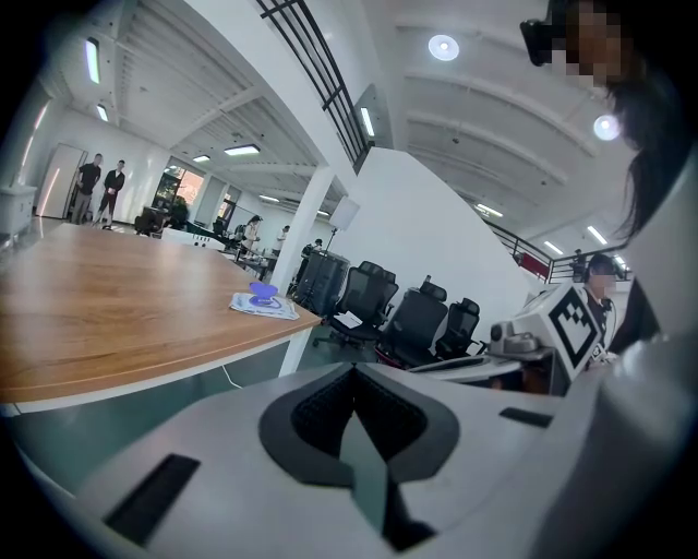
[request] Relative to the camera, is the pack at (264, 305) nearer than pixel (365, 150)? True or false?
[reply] True.
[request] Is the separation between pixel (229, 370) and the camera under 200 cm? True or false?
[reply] True.
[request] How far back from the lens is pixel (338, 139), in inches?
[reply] 84.9
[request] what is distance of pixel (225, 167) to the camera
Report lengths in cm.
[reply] 384.2
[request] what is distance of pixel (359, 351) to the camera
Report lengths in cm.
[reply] 216.1
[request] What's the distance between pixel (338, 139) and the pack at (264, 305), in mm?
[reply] 2860
